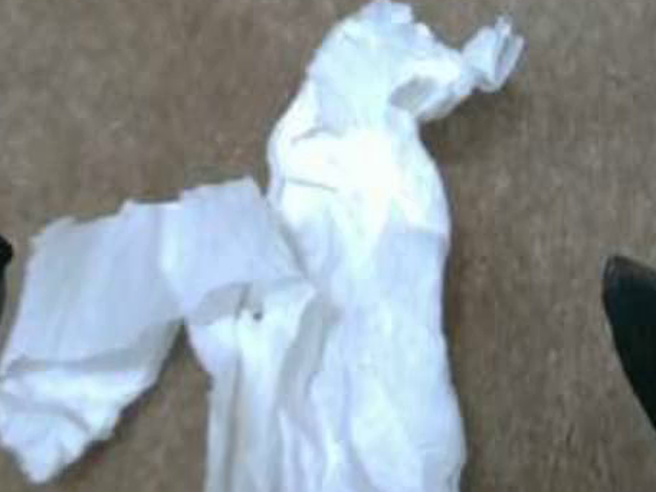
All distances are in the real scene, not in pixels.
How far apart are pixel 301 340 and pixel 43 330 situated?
7.8cm

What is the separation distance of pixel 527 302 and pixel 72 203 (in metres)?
0.151

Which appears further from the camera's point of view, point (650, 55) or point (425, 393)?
point (650, 55)

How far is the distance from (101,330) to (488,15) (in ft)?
0.527

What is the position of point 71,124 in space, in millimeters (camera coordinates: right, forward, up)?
(-92, 245, 33)

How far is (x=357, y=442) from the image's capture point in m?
0.188

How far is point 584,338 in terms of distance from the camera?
0.221 metres

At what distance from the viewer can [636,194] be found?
9.41 inches

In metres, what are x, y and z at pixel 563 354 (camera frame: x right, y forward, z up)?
(0.071, 0.219, -0.025)

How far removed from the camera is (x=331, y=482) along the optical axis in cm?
18.2

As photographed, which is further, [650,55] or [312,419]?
[650,55]

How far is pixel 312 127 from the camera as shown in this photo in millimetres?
221

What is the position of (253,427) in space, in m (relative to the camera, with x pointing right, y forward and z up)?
(-0.020, 0.190, -0.037)

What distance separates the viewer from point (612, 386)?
0.709 feet

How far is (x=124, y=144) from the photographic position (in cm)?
24.2

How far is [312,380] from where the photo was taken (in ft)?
0.643

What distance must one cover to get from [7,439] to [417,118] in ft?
0.466

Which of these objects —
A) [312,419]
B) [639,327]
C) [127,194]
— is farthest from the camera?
[127,194]

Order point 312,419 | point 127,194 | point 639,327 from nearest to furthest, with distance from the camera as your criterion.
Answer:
point 639,327 < point 312,419 < point 127,194

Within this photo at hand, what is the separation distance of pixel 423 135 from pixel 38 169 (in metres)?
0.134

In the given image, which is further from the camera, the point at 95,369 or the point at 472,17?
the point at 472,17

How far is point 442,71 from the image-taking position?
216 mm

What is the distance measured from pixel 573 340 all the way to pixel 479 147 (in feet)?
0.186
